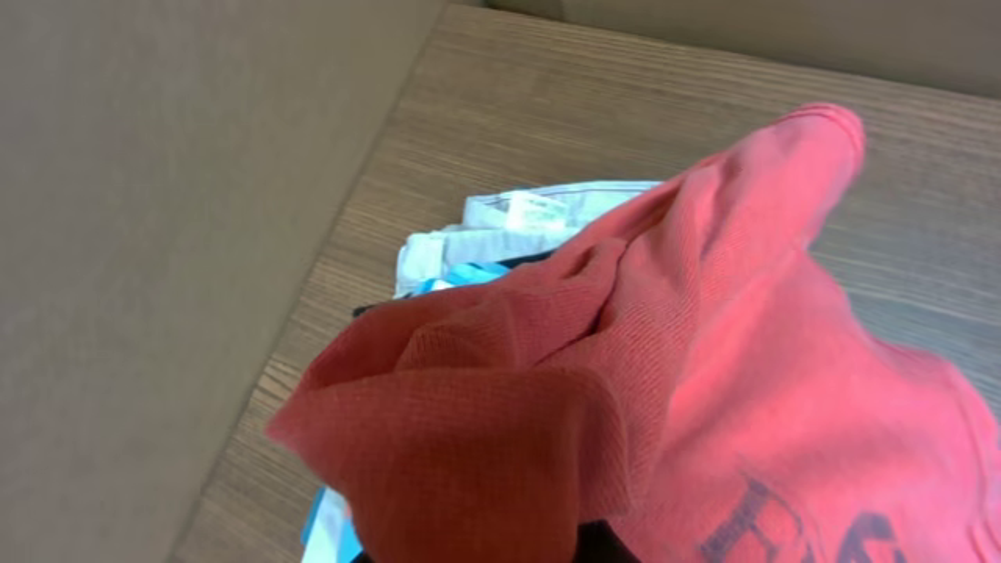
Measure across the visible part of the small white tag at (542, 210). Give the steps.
True size ≈ 3.8 cm
Opposite edges: (509, 210), (566, 210)
Apparent size = 566 - 509 = 57 px
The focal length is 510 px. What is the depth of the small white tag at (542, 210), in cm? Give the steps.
Distance from the camera = focal length × true size / apparent size = 510 × 3.8 / 57 = 34.0 cm
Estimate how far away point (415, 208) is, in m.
0.442
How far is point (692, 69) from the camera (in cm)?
42.3
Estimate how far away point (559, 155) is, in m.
0.427
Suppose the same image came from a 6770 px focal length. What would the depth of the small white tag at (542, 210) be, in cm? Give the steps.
Distance from the camera = focal length × true size / apparent size = 6770 × 3.8 / 57 = 451.3 cm
